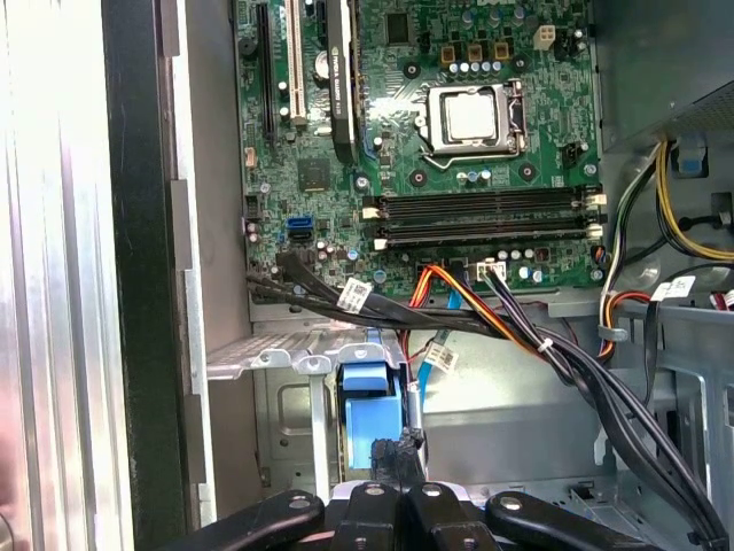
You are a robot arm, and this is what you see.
Depth to the point at (248, 427), please. ~297 mm
How far is the point at (704, 401) from where the picture was taken? ~223 mm
How far away does the point at (198, 476) sit from the point where this was shot? ~160 mm
